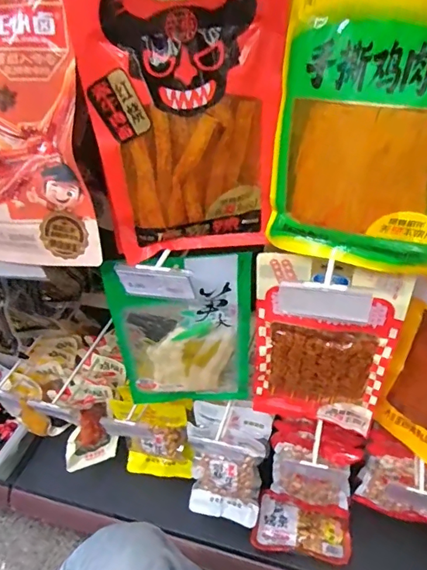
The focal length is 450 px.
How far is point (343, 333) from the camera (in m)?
0.554
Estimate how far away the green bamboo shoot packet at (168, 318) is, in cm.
59.2
